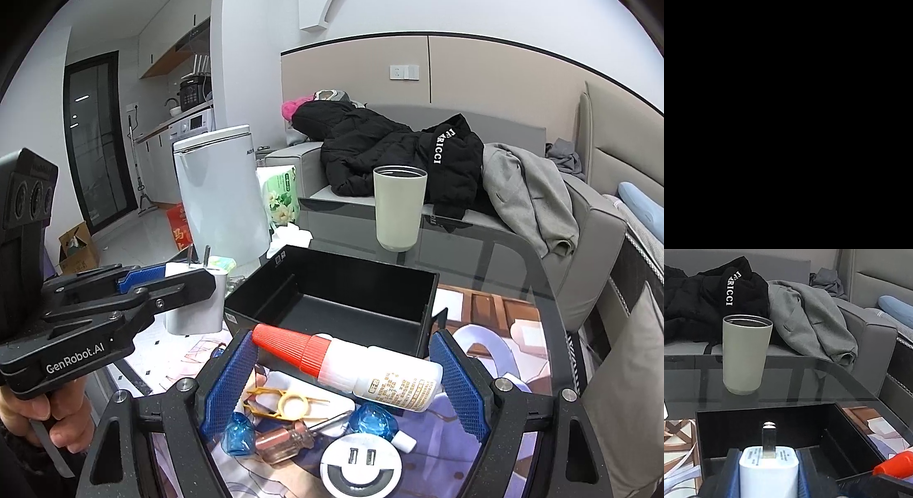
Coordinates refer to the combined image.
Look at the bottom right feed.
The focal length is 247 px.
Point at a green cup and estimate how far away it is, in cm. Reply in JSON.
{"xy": [746, 354], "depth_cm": 40.0}
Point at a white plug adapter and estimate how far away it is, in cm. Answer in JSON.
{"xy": [768, 496], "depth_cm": 10.0}
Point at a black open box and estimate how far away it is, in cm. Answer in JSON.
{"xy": [731, 436], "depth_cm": 28.1}
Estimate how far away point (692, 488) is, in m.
0.25
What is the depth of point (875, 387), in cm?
104.5
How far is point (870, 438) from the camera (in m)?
0.37
